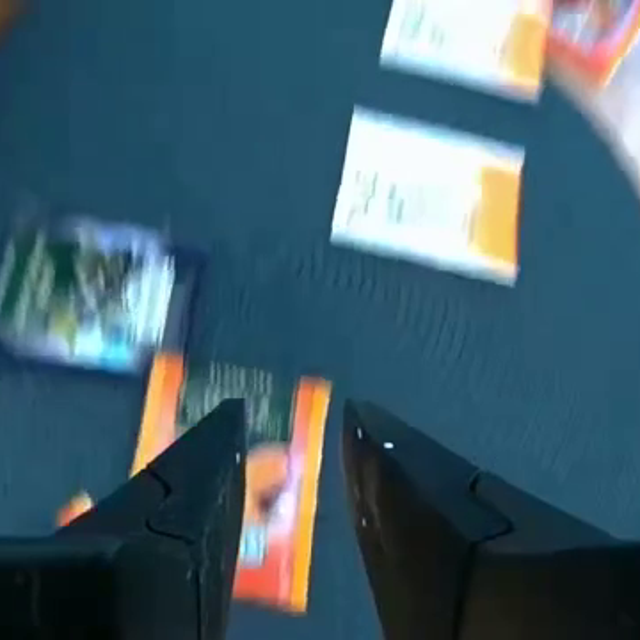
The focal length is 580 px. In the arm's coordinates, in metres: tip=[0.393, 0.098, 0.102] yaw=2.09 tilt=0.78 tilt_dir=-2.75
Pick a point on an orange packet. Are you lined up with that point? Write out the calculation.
Orange packet: pixel (281, 507)
Going straight down, the gripper lands at: (238, 501)
Offset right in the image ≈ 0.015 m
Offset up in the image ≈ -0.002 m
Image right, in the arm's axes = (cos(yaw), sin(yaw)) = (cos(2.09), sin(2.09)) = (-0.496, 0.868)
Image up, in the arm's axes = (-sin(yaw), cos(yaw)) = (-0.868, -0.496)
Move = offset right × image right + offset up × image up = 0.015 × (-0.496, 0.868) + (-0.002) × (-0.868, -0.496) = (-0.006, 0.014) m
New position = tip + move = (0.393, 0.098) + (-0.006, 0.014) = (0.387, 0.112) m
Length of the move = √((-0.006)² + 0.014²) = 0.015 m
Lined up (within 0.02 m)? 0.015 < 0.02, so yes
